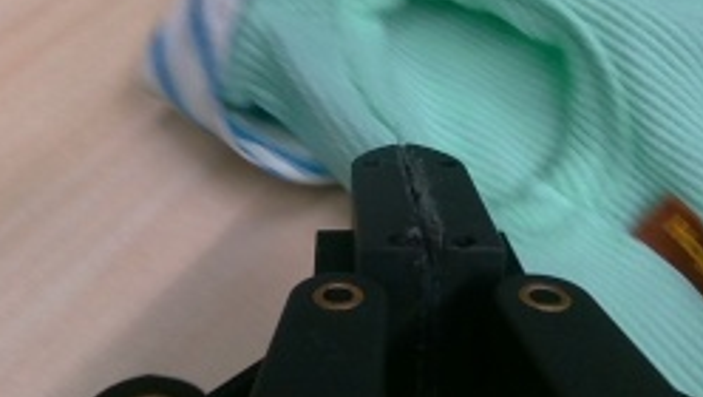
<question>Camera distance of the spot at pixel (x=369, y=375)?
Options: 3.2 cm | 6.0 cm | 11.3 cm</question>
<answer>6.0 cm</answer>
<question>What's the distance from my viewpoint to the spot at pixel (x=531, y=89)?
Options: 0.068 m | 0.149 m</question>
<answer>0.149 m</answer>
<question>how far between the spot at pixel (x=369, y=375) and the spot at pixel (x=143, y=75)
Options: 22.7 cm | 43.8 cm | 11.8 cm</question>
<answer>11.8 cm</answer>
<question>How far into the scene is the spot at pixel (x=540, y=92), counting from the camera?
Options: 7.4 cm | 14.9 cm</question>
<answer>14.9 cm</answer>
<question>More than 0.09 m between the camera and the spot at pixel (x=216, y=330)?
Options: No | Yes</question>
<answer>Yes</answer>
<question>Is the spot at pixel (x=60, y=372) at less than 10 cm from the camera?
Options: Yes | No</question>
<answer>No</answer>
